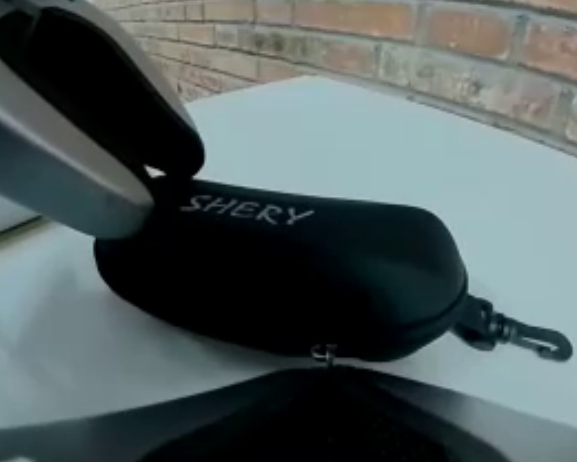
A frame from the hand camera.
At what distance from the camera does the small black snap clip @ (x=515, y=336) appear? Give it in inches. About 4.9 inches.
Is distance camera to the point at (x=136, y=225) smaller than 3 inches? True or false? False.
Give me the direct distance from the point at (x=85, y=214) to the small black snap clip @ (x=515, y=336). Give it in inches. About 6.8 inches.
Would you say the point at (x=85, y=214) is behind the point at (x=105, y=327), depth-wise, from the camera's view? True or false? False.
